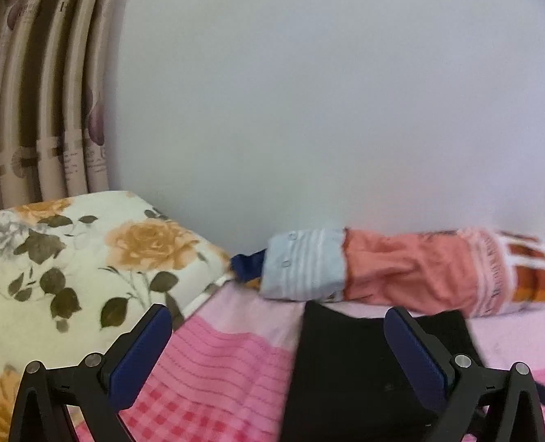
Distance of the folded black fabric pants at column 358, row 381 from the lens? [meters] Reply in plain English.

The range from the camera to the folded black fabric pants at column 358, row 381 is 0.237 m.

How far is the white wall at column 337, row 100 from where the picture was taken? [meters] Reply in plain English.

From the lens, the white wall at column 337, row 100 is about 0.472 m away.

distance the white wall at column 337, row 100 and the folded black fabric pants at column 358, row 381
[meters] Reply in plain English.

The folded black fabric pants at column 358, row 381 lies at a distance from the white wall at column 337, row 100 of about 0.501 m.

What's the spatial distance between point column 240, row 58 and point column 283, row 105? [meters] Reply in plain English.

Between point column 240, row 58 and point column 283, row 105, the distance is 0.161 m.

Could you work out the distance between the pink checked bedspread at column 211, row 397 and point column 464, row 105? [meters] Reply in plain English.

Measured point to point, the pink checked bedspread at column 211, row 397 and point column 464, row 105 are 0.697 m apart.

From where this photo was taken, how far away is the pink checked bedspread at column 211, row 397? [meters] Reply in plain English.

From the lens, the pink checked bedspread at column 211, row 397 is about 0.239 m away.

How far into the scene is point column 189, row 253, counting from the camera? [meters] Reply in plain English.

Looking through the camera, point column 189, row 253 is about 0.427 m away.

